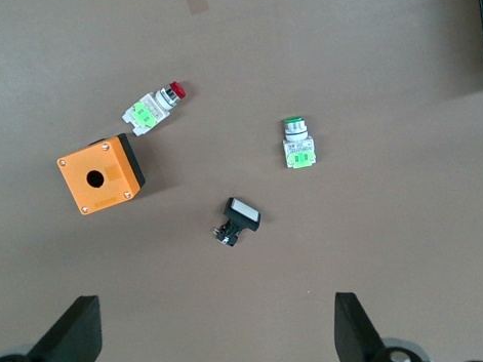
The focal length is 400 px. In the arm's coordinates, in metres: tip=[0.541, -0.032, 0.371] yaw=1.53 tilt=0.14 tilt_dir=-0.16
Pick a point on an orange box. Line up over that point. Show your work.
Orange box: at (104, 176)
Where the gripper would land: (241, 135)
Offset right in the image ≈ -0.168 m
Offset up in the image ≈ -0.037 m
Image right, in the arm's axes = (cos(yaw), sin(yaw)) = (cos(1.53), sin(1.53)) = (0.041, 0.999)
Image up, in the arm's axes = (-sin(yaw), cos(yaw)) = (-0.999, 0.041)
Move = offset right × image right + offset up × image up = -0.168 × (0.041, 0.999) + (-0.037) × (-0.999, 0.041) = (0.030, -0.169) m
Target = tip + move = (0.541, -0.032) + (0.030, -0.169) = (0.571, -0.201) m
Distance to move = √(0.030² + (-0.169)²) = 0.172 m
Lined up before the move (within 0.02 m)? 0.172 ≥ 0.02, so no
